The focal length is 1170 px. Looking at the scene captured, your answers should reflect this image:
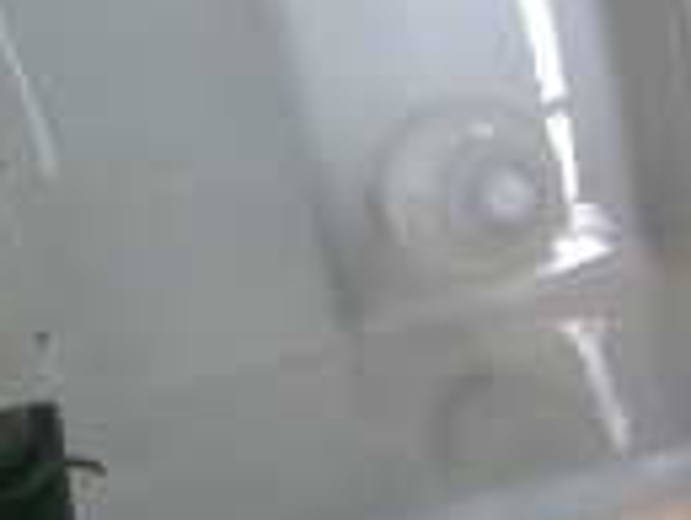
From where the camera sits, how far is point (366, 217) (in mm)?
242

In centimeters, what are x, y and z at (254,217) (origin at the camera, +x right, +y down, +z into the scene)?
(-1.7, -0.8, 24.1)

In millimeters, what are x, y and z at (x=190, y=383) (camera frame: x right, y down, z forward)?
(-30, 25, 241)

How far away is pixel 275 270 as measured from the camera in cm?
24.2

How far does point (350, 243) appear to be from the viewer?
0.242 meters

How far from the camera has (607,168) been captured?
0.242 meters

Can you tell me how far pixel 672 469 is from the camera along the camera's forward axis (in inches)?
4.83

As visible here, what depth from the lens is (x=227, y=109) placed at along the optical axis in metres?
0.240

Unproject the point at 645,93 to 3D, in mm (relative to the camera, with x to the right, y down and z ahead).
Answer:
(63, -35, 241)

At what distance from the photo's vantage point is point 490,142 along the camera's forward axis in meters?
0.242

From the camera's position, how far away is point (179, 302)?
24.1cm

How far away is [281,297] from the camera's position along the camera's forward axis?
0.794 feet
